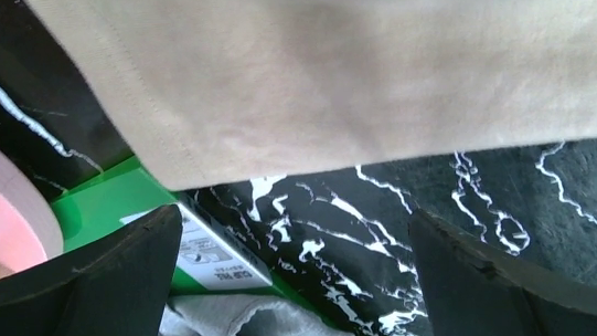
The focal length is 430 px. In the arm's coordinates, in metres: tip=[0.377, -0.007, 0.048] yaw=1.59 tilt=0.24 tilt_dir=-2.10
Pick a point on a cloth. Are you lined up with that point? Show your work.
Cloth: pixel (253, 33)
Spot straight below the gripper: (309, 168)
Offset right in the picture ≈ -0.020 m
Offset up in the picture ≈ 0.052 m
Picture right, in the arm's axes = (cos(yaw), sin(yaw)) = (cos(1.59), sin(1.59)) = (-0.019, 1.000)
Picture up, in the arm's axes = (-sin(yaw), cos(yaw)) = (-1.000, -0.019)
Move = offset right × picture right + offset up × picture up = -0.020 × (-0.019, 1.000) + 0.052 × (-1.000, -0.019) = (-0.052, -0.021) m
New position = tip + move = (0.377, -0.007) + (-0.052, -0.021) = (0.325, -0.028) m
Length of the move = √((-0.052)² + (-0.021)²) = 0.056 m
Lined up (within 0.02 m)? 0.056 ≥ 0.02, so no
